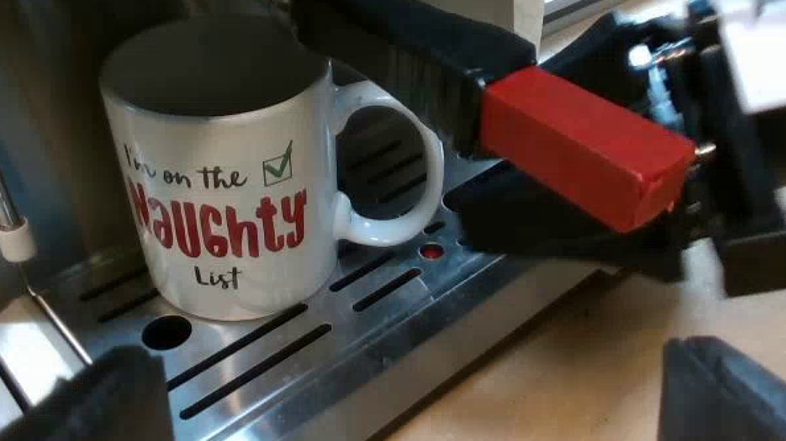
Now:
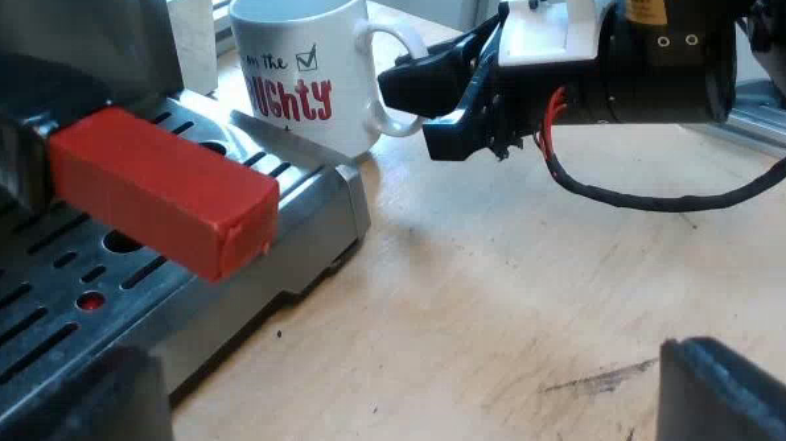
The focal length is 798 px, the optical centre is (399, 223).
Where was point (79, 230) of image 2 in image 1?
[424, 186]
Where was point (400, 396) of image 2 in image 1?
hidden
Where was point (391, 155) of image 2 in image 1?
hidden
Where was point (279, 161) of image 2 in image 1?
hidden
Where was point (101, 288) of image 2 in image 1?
[440, 241]
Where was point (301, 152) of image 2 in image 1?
hidden
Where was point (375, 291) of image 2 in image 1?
[688, 286]
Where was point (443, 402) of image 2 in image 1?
hidden
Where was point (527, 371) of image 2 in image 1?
out of view
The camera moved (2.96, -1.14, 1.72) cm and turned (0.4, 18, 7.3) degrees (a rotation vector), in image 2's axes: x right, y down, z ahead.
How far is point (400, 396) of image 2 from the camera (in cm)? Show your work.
In image 1: hidden, so can't triangulate
Depth by eye ≈ 37.0 cm
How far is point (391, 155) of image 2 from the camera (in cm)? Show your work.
In image 1: hidden, so can't triangulate
Depth by eye ≈ 53.1 cm
